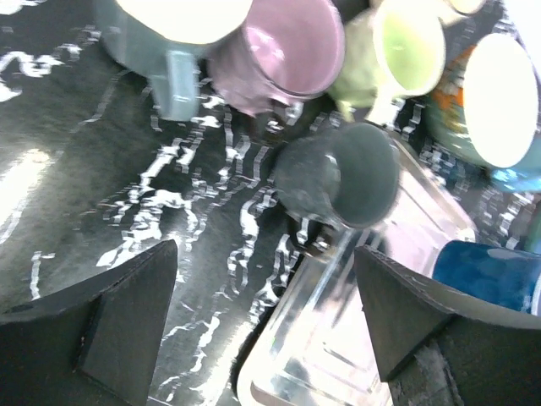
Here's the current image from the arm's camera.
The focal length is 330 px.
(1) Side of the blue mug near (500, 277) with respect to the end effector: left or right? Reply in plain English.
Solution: The blue mug near (500, 277) lies to the gripper's right.
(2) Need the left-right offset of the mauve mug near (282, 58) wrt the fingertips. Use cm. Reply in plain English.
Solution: Relative to the jaws, the side-to-side position of the mauve mug near (282, 58) is 1.1 cm right.
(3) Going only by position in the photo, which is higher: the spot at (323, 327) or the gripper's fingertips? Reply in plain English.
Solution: In the photo, the gripper's fingertips appear higher than the spot at (323, 327).
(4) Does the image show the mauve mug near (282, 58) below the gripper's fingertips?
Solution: No.
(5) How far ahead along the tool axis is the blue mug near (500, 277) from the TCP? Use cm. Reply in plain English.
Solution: The fingertips would draw level with the blue mug near (500, 277) after a forward move of 5.9 cm.
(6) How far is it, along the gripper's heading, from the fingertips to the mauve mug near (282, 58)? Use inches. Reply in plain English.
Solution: In the gripper's forward direction, the gap from the tips to the mauve mug near (282, 58) measures 9.0 in.
